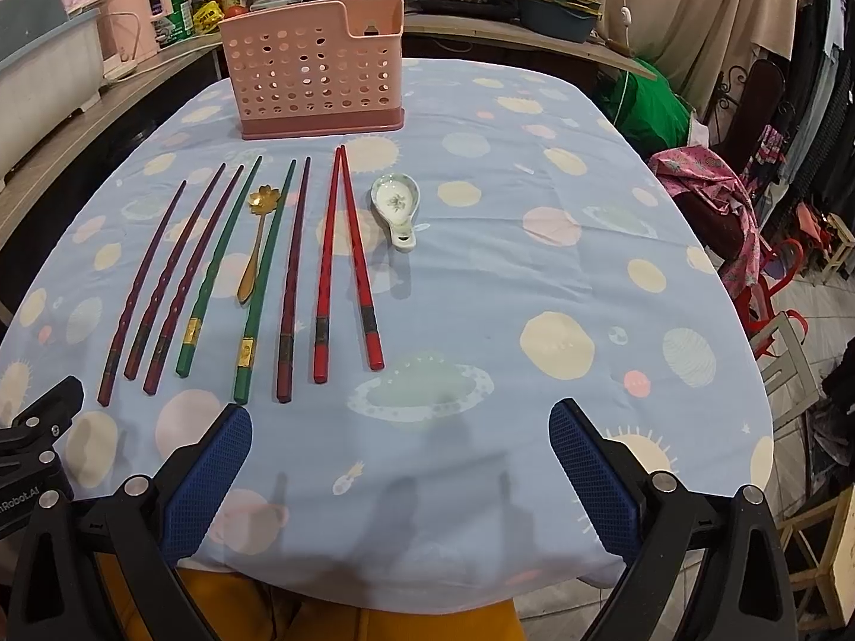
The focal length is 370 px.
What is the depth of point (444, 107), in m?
0.395
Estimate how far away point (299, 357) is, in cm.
20.0
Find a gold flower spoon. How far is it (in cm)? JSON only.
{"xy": [257, 238], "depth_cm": 26.0}
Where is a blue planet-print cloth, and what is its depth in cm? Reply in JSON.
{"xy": [549, 273], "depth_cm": 23.7}
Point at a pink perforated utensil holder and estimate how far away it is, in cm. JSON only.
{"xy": [317, 69], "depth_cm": 29.9}
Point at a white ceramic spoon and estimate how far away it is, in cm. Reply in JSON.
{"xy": [396, 205], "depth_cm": 27.6}
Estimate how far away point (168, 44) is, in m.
0.653
